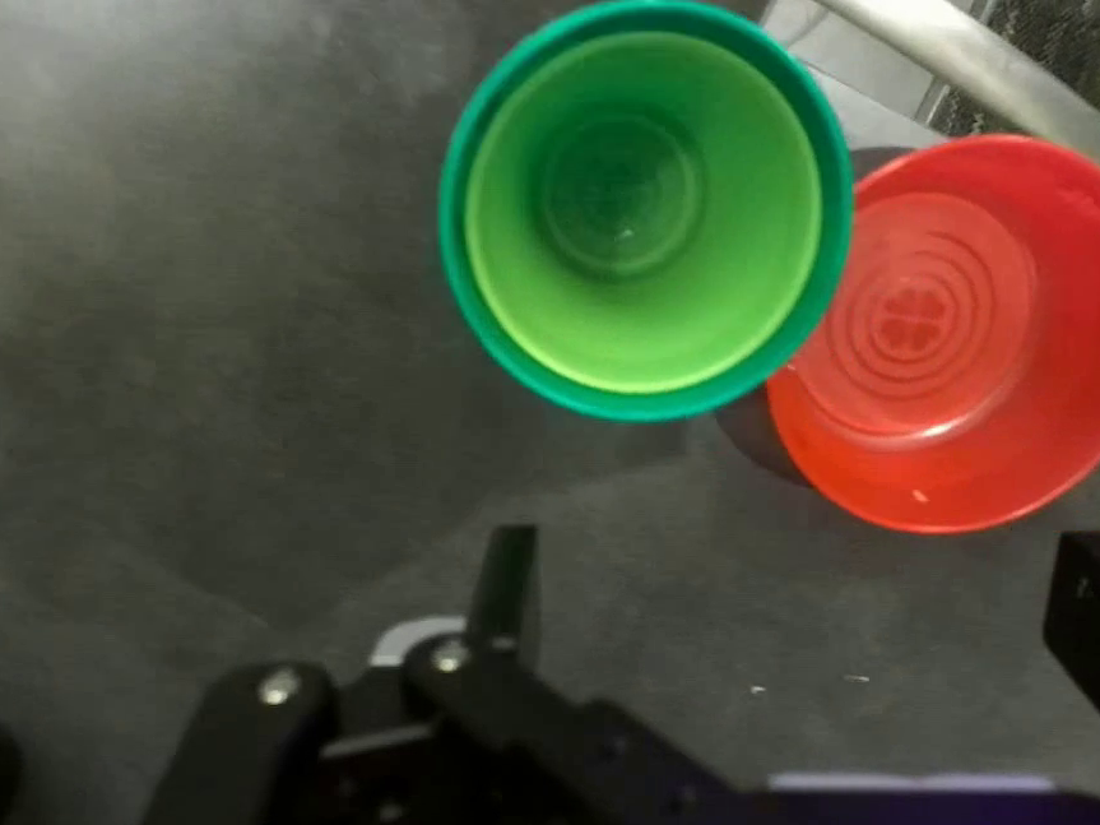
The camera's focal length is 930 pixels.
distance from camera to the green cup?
284 mm.
